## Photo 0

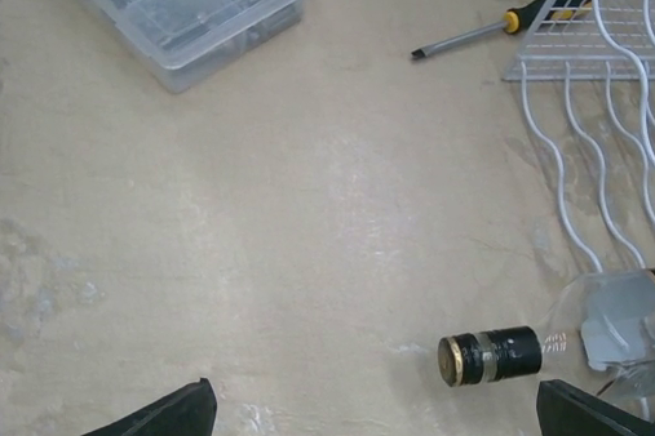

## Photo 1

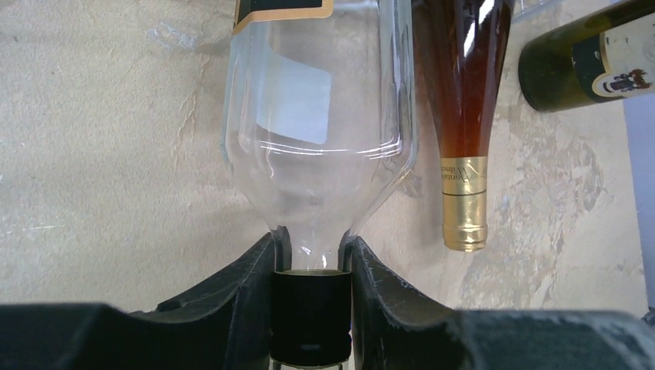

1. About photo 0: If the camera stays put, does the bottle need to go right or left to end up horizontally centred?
Left
